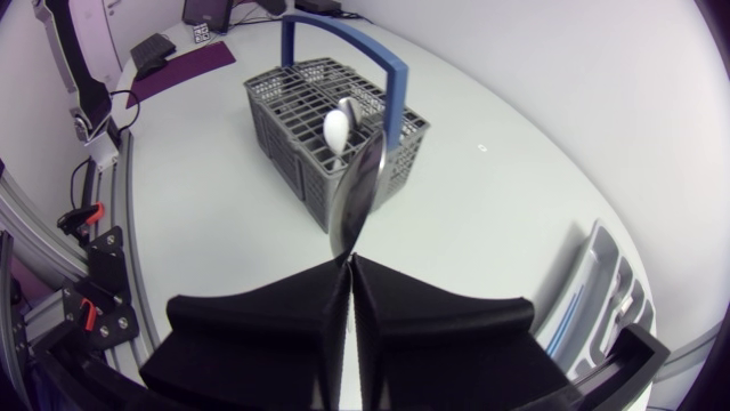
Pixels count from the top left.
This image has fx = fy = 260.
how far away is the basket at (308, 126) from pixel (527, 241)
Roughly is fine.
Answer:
37 cm
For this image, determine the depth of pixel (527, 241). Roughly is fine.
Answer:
34 cm
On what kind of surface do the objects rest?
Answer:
A white tabletop
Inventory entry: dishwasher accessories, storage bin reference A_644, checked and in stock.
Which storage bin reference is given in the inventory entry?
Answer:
A_644
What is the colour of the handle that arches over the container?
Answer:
The handle is blue.
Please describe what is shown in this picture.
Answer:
A black two-fingered gripper holds a metal spoon in front of a grey cutlery basket containing other utensils, with a tray to the right.
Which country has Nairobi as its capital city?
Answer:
Kenya
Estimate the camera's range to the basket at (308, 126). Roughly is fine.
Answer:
27 cm
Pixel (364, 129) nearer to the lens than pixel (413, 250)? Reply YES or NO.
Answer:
YES
